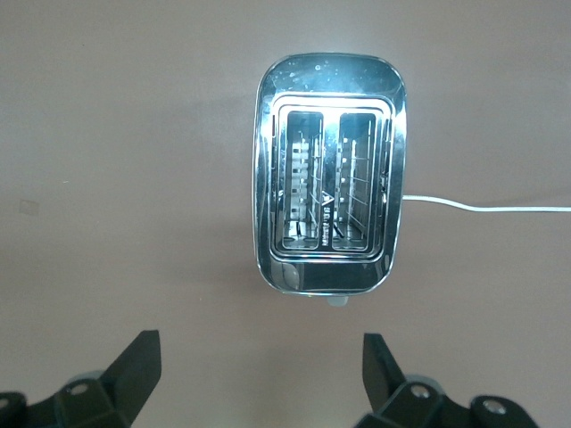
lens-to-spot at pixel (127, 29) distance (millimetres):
499
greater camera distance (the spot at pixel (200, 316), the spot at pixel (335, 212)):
spot at pixel (200, 316)
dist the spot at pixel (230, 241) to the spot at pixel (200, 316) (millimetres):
139
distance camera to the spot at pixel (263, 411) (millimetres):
602
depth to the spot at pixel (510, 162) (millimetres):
532
